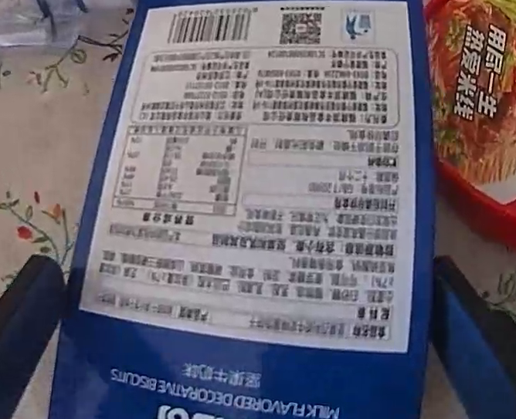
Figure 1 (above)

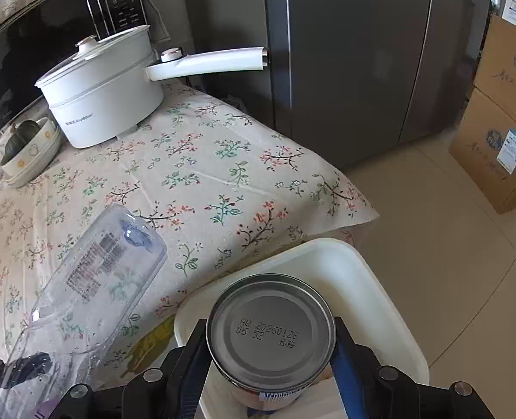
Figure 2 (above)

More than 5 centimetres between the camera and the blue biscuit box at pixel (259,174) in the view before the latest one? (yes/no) Yes.
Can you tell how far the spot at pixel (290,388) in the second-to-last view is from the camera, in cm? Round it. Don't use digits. Ten centimetres.
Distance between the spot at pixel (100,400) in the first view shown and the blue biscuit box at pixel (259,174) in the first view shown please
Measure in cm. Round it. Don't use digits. Seven centimetres.
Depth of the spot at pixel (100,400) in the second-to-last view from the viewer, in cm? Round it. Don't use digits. Ten centimetres.
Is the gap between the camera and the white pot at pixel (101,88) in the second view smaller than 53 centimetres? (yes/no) Yes.
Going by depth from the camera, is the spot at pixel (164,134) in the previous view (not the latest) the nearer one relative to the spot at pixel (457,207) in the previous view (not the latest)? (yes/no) Yes.
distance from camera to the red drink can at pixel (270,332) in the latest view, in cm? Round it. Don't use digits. Nine centimetres.
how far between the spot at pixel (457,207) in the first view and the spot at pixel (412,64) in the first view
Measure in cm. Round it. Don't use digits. Five centimetres.
